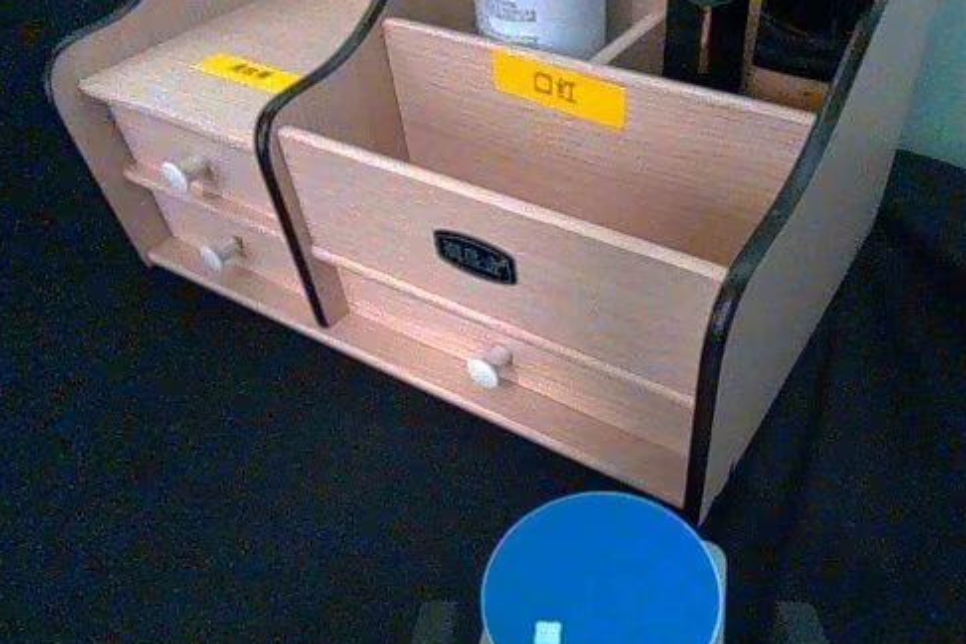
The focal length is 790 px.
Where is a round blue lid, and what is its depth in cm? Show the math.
Location: (605, 593)
Opposite edges: (482, 602), (722, 602)
Size in the image = 722 − 482 = 240 px
True size ≈ 5.3 cm
Depth = focal length × true size ÷ size in the image = 790 × 5.3 ÷ 240 = 17.4 cm
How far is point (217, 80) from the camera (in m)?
0.296
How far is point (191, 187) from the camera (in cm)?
29.8
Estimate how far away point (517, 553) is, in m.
0.180
